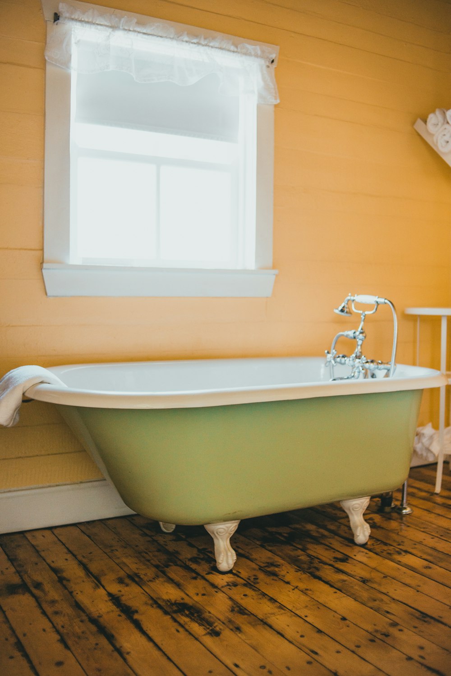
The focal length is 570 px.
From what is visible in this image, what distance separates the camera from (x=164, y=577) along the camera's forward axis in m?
1.85

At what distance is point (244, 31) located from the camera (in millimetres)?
2656

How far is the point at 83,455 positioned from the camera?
7.89 feet

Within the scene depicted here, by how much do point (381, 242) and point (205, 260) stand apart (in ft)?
3.35

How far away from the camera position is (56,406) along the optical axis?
2.16 meters

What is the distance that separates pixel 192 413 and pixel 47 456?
93 cm

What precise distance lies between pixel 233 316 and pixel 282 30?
1.40 meters

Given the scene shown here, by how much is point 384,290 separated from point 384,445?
1254mm

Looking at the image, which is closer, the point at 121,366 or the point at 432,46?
the point at 121,366

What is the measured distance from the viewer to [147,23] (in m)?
2.42

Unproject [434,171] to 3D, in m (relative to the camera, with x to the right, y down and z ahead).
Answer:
(1.19, -0.95, 3.26)

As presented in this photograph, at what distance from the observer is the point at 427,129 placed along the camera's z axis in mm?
3100

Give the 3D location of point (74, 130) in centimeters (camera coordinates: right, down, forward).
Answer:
(-65, -89, 247)

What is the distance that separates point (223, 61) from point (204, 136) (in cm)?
34

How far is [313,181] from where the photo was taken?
2.88 meters

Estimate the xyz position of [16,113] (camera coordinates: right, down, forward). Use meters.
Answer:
(-0.81, -0.87, 2.23)

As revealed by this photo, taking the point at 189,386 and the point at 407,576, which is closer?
the point at 407,576

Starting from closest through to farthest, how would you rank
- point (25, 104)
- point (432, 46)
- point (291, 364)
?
point (25, 104) < point (291, 364) < point (432, 46)

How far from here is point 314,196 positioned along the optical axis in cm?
288

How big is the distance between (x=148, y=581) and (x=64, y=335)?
40.6 inches

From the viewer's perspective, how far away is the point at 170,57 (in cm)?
250

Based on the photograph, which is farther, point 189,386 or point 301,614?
point 189,386

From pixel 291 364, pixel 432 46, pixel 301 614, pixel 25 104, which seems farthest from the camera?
pixel 432 46
